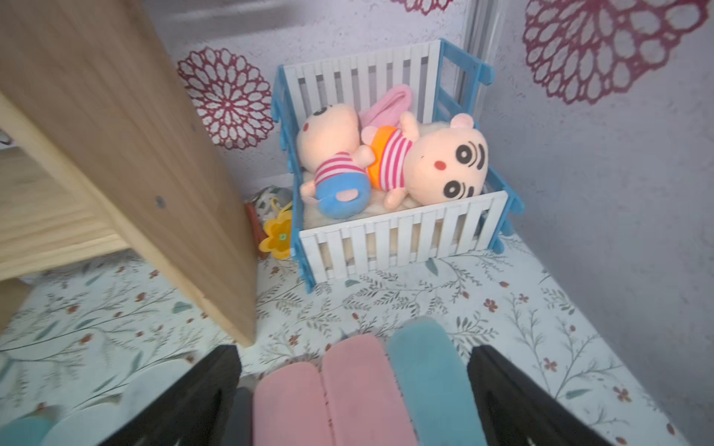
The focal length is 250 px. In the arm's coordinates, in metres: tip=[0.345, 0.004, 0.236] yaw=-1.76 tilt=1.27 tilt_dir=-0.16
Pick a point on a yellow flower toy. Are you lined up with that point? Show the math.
Yellow flower toy: at (278, 235)
Where the gripper would land if lowered straight down: (377, 445)
Error right in the picture ≈ -0.141 m
Error up in the picture ≈ 0.235 m
Picture right, in the arm's axes = (cos(yaw), sin(yaw)) = (cos(-1.76), sin(-1.76)) = (-0.188, -0.982)
Picture up, in the arm's axes = (-sin(yaw), cos(yaw)) = (0.982, -0.188)
Move = error right × picture right + error up × picture up = -0.141 × (-0.188, -0.982) + 0.235 × (0.982, -0.188) = (0.257, 0.094) m
Goal = tip + move = (0.345, 0.004) + (0.257, 0.094) = (0.602, 0.098) m
Length of the move = √(0.257² + 0.094²) = 0.274 m
Lined up (within 0.02 m)? 0.274 ≥ 0.02, so no
